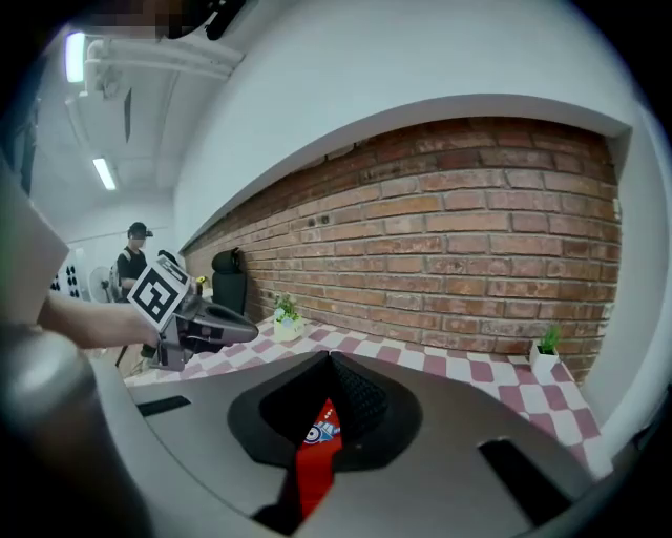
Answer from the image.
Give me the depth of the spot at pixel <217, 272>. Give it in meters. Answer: Approx. 1.060 meters
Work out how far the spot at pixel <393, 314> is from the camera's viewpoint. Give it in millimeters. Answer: Approx. 505 millimeters
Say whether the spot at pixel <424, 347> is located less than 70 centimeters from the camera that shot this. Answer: Yes
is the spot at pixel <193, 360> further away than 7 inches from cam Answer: Yes
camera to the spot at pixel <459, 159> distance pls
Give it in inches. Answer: Approx. 11.9 inches
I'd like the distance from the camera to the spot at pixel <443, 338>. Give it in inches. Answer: Approx. 16.5 inches
